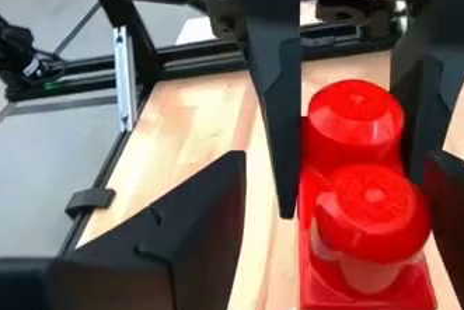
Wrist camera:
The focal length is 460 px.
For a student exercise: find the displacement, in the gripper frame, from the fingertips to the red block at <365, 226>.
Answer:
Right 5 mm, down 3 mm, back 18 mm
